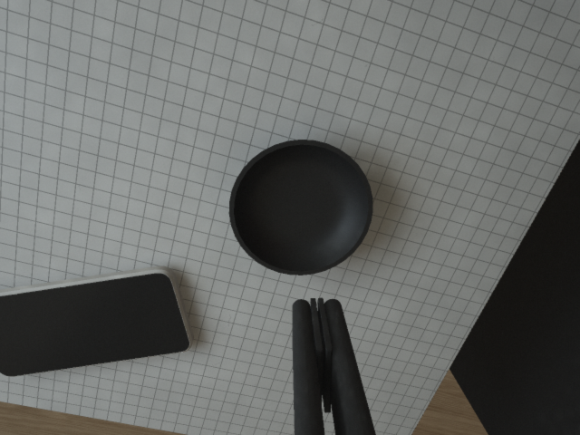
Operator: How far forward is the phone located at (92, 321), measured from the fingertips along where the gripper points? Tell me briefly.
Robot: 114 millimeters from the fingertips.
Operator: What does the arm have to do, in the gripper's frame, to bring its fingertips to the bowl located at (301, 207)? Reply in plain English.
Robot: Roughly 1 millimeter to the left, 12 millimeters up and 117 millimeters forward.
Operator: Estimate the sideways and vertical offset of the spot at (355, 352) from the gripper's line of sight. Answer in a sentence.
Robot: Move 43 millimeters to the right and 112 millimeters down.
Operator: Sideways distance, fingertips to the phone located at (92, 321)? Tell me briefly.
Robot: About 149 millimeters to the left.
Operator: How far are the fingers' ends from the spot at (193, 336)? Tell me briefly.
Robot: 173 millimeters from the fingertips.
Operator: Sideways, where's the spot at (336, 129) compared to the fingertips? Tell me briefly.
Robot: Approximately 20 millimeters to the right.
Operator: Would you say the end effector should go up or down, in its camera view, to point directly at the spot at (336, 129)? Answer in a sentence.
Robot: The gripper should go up.
